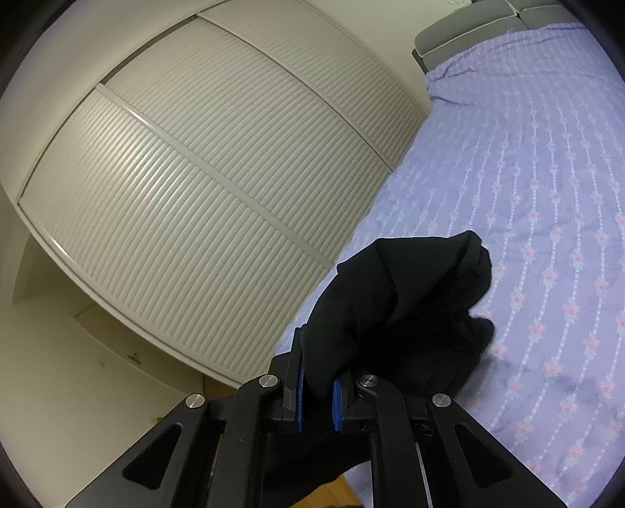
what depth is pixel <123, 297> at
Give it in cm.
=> Around 89.7 cm
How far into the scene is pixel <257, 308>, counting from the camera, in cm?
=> Around 123.7 cm
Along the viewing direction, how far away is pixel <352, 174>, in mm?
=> Around 1479 mm
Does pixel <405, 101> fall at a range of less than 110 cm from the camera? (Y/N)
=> N
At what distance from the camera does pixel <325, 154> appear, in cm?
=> Around 138.4 cm
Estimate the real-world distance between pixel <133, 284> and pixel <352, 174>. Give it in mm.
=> Around 1430 mm
